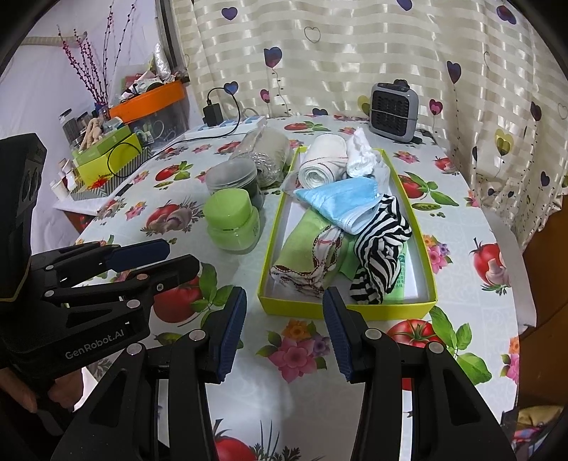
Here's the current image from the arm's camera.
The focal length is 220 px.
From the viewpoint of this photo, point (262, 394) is 14.2 centimetres away.
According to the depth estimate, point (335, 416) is 12.2 centimetres from the camera.
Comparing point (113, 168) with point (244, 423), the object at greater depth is point (113, 168).
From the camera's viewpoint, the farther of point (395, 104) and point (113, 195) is point (113, 195).
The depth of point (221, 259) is 24.8 centimetres.
